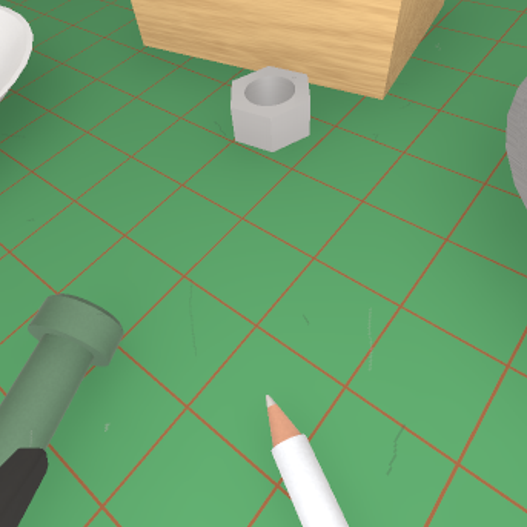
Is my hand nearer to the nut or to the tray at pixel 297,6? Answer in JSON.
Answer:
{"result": "nut"}
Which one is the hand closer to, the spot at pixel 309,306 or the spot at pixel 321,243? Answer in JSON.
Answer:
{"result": "spot at pixel 309,306"}
